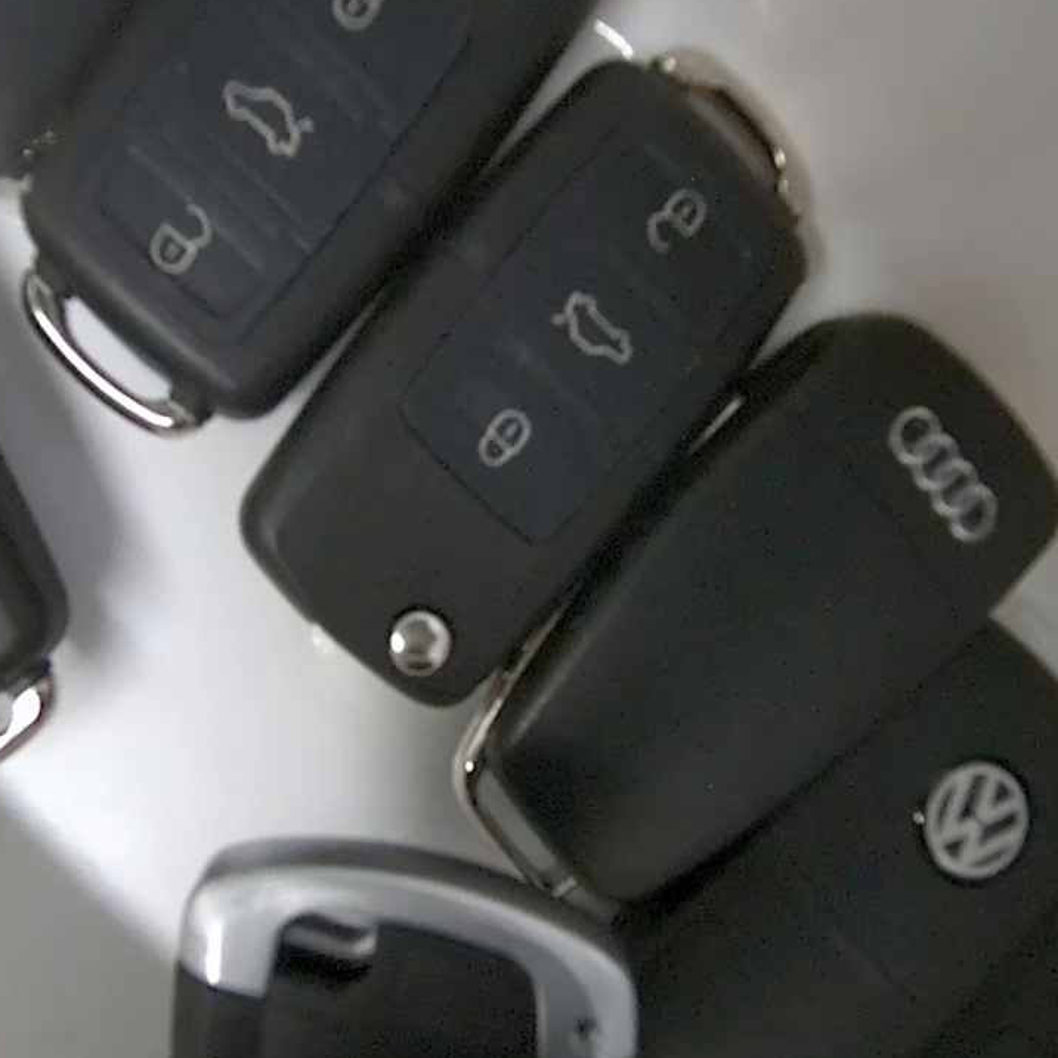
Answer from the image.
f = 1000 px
Which is the closer of the two, the VW badge or the car key?

the car key

Ignore everything else; how wide is the VW badge?

around 0.013 meters

What's the spatial distance between the VW badge near (977, 822) and the car key near (402, 1011)?

around 0.071 meters

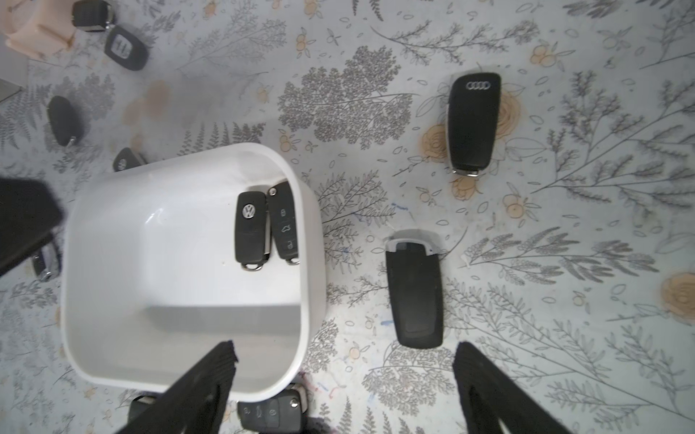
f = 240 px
Ignore everything else; how wide is the plain black key fob?

around 0.039 meters

What's the spatial distance between the plain black key fob near (413, 289) and the Audi key near (472, 123)?

around 0.120 meters

